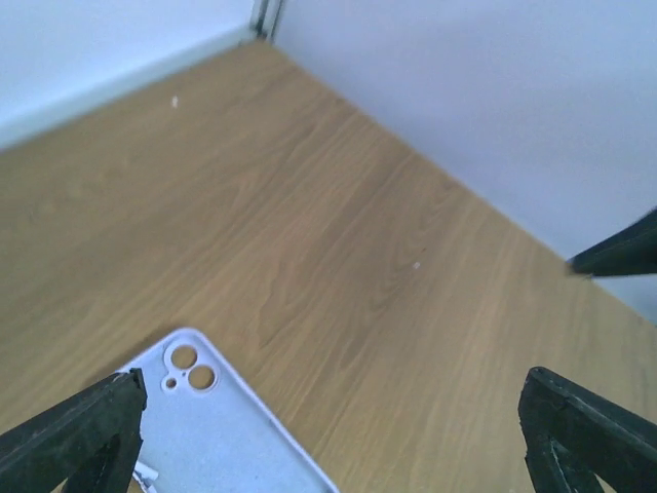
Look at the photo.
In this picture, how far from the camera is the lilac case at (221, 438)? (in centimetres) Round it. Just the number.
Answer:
24
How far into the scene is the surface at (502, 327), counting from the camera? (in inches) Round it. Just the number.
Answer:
15
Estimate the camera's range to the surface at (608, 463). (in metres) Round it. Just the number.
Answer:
0.07
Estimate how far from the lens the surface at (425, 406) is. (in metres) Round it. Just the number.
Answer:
0.31
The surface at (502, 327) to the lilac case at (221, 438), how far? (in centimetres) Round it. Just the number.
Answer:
27
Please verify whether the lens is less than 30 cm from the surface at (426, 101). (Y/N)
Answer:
N
